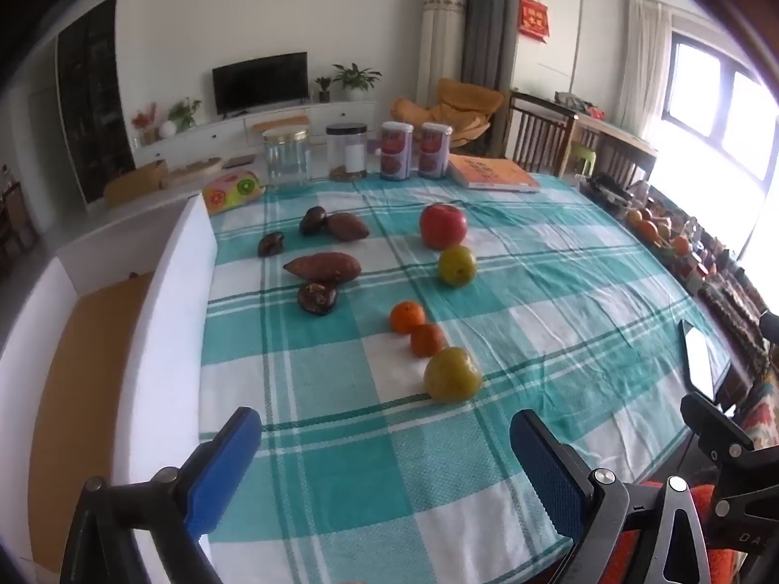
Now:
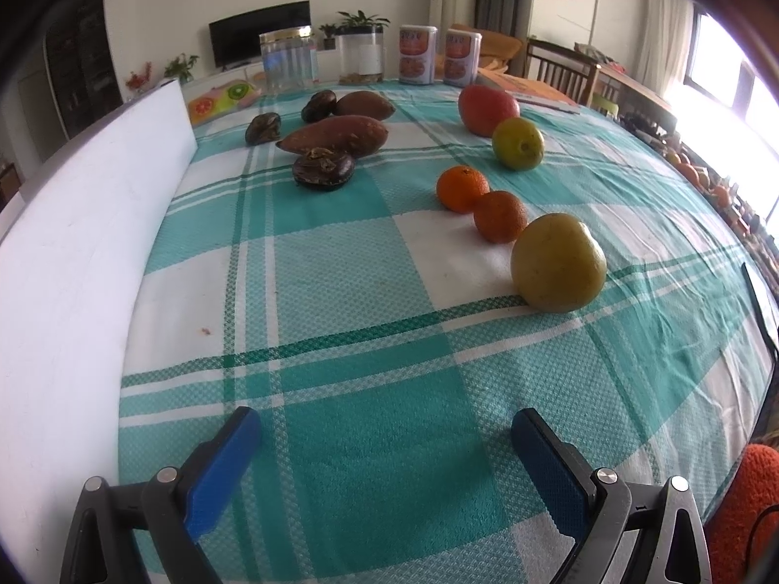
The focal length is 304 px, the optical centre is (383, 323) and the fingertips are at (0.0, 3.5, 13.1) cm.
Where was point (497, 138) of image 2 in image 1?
[440, 263]
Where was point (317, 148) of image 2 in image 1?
[313, 283]
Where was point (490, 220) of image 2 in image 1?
[419, 343]
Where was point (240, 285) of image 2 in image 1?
[272, 383]
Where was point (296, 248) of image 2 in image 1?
[303, 361]
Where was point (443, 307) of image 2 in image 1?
[384, 401]
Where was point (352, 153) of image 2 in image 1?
[337, 285]
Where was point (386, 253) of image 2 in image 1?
[356, 366]
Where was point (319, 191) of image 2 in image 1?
[315, 315]
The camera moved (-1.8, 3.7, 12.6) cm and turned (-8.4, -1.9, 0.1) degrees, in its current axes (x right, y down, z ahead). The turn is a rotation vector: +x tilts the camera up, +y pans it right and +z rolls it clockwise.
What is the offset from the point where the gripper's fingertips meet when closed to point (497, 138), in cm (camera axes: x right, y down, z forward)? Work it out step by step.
In image 1: (440, 263)
Lens distortion: too large to triangulate
Depth ≈ 21.0 cm
Right of the camera ≈ 9.7 cm
Down from the camera ≈ -15.7 cm
From the fingertips = (right, down, depth) - fingertips = (9.7, -15.7, 21.0) - (0.0, 3.5, 13.1) = (9.7, -19.2, 7.9) cm
Between the fingers? no
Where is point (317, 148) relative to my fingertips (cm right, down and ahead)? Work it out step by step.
In image 1: (313, 283)
Lens distortion: too large to triangulate
Depth ≈ 20.9 cm
Right of the camera ≈ -5.2 cm
Down from the camera ≈ -14.0 cm
From the fingertips = (right, down, depth) - fingertips = (-5.2, -14.0, 20.9) - (0.0, 3.5, 13.1) = (-5.2, -17.5, 7.8) cm
Between the fingers? no
